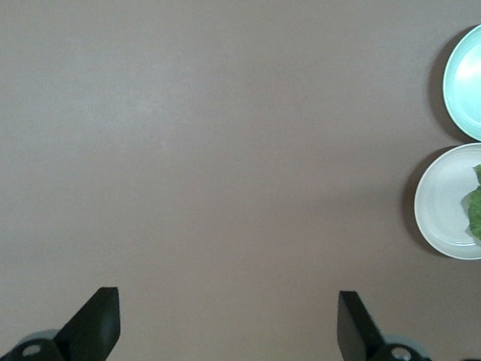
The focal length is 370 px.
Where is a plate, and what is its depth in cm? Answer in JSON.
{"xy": [448, 179], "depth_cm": 62.7}
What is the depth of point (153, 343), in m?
0.68
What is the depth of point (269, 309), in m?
0.67
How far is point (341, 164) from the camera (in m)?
0.63
